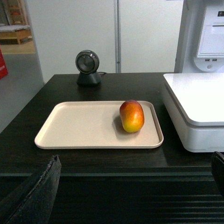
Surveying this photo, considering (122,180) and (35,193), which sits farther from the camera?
(122,180)

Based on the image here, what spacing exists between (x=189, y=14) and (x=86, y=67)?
0.395 metres

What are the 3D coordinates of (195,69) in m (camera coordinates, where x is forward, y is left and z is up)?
(0.646, -0.290, 0.148)

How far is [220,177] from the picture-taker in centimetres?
9.0

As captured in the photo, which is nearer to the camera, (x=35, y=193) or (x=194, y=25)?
(x=35, y=193)

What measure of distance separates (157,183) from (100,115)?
0.247 m

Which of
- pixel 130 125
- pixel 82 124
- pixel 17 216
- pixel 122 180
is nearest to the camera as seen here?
pixel 17 216

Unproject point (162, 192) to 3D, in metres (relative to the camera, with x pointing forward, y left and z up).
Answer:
(0.394, -0.110, -0.174)

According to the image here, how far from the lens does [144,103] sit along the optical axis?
1.907 feet

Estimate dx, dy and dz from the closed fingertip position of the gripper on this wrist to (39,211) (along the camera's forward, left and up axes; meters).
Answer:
(-0.020, 0.043, -0.018)

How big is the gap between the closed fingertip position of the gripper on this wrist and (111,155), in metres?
0.316

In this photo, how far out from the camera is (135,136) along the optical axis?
17.85 inches

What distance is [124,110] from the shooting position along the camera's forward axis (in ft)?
1.532

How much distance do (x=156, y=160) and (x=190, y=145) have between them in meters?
0.076

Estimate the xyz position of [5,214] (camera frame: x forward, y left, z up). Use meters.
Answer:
(0.063, 0.035, -0.034)

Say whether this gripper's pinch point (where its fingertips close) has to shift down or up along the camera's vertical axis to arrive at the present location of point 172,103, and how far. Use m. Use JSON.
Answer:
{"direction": "up", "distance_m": 0.047}

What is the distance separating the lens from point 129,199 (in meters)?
0.404

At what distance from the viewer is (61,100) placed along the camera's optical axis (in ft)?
2.141

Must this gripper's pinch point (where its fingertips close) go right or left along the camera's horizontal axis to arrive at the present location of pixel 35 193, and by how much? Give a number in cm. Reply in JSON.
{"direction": "left", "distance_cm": 4.3}

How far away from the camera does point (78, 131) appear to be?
0.482 meters

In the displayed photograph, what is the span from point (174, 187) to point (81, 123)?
10.97 inches

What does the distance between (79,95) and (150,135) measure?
33.2 cm

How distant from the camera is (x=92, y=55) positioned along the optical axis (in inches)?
28.22

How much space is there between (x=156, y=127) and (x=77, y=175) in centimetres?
22.4

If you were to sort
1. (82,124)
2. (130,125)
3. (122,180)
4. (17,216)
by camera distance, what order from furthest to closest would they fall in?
1. (82,124)
2. (130,125)
3. (122,180)
4. (17,216)

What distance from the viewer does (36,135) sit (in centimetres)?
48.2

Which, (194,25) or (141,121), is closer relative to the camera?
(141,121)
